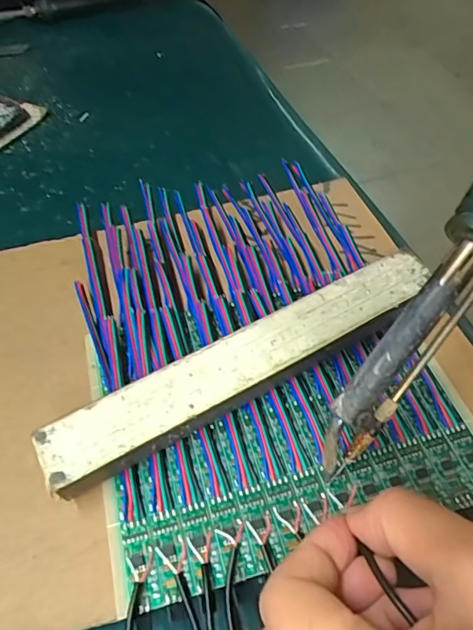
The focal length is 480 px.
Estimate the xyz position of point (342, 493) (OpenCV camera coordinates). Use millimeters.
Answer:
(44, 74, 200)

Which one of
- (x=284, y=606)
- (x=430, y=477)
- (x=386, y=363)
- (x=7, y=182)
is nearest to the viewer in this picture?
(x=284, y=606)

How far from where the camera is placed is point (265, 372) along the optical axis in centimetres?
21.2

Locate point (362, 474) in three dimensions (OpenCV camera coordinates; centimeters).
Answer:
(5.4, 6.8, 20.5)

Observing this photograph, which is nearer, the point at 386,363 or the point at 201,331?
the point at 386,363

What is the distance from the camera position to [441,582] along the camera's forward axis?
13.3 cm

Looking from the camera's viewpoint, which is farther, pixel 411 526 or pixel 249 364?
pixel 249 364

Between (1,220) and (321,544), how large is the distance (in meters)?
0.319

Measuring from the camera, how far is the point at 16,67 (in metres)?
0.503

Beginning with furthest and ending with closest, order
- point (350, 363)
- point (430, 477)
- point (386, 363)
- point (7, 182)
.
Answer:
point (7, 182)
point (350, 363)
point (430, 477)
point (386, 363)

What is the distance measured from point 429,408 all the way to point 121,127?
1.228ft

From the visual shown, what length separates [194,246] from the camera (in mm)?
281

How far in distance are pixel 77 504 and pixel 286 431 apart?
9.4 centimetres

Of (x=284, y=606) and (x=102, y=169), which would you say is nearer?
(x=284, y=606)

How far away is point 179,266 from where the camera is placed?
27.1 cm

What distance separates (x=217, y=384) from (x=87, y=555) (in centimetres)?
8.3

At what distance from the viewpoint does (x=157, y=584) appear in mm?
180

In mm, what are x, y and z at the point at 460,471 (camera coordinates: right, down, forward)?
(95, 67, 205)

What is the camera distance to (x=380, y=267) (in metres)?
0.246

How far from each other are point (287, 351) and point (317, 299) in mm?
33

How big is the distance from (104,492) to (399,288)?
0.543 ft

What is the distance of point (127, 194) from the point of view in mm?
378

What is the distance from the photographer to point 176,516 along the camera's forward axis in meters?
0.196
